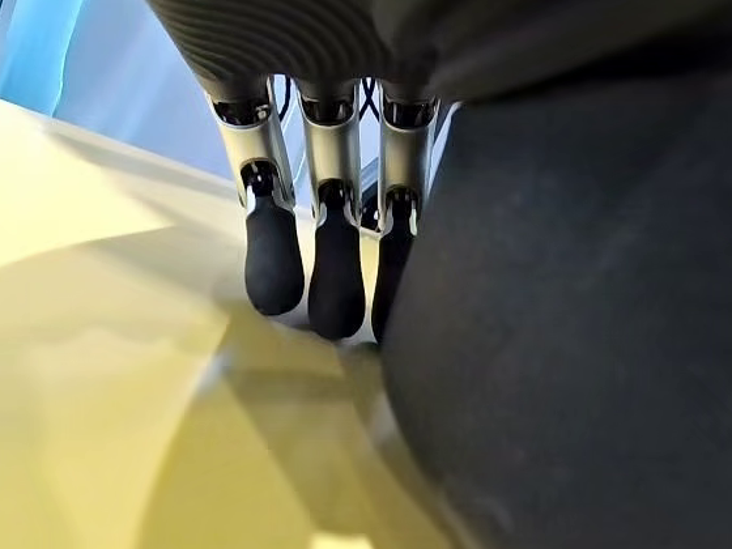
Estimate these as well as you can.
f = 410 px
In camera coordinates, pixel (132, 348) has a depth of 0.074 meters.
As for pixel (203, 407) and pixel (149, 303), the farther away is pixel (149, 303).
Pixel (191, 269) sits 0.116 meters from the camera.
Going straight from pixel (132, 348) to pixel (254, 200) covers 0.053 meters.
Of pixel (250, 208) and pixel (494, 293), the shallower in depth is pixel (494, 293).
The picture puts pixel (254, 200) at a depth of 0.113 meters.
